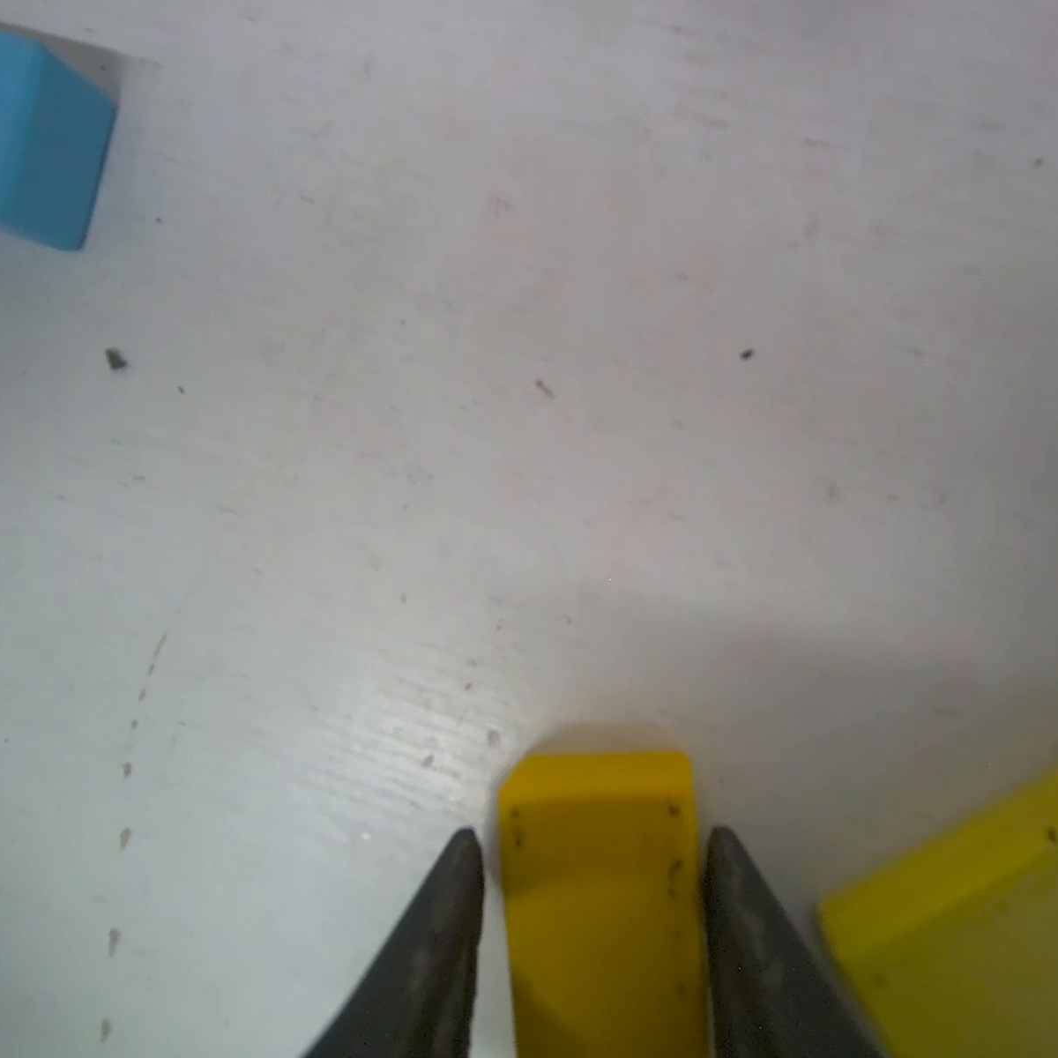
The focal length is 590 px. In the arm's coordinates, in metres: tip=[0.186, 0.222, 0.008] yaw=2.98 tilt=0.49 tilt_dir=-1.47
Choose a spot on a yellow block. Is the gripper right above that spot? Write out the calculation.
Yellow block: pixel (599, 914)
Going straight down, the gripper lands at: (583, 863)
Error right in the picture: about 0.004 m
Error up in the picture: about 0.001 m
Picture right, in the arm's axes = (cos(yaw), sin(yaw)) = (cos(2.98), sin(2.98)) = (-0.987, 0.161)
Picture up, in the arm's axes = (-sin(yaw), cos(yaw)) = (-0.161, -0.987)
Move = error right * picture right + error up * picture up = 0.004 * (-0.987, 0.161) + 0.001 * (-0.161, -0.987) = (-0.004, 0.000) m
Goal = tip + move = (0.186, 0.222) + (-0.004, 0.000) = (0.182, 0.222) m
Distance to move = sqrt((-0.004)^2 + 0.000^2) = 0.004 m
Lined up (within 0.02 m)? 0.004 < 0.02, so yes
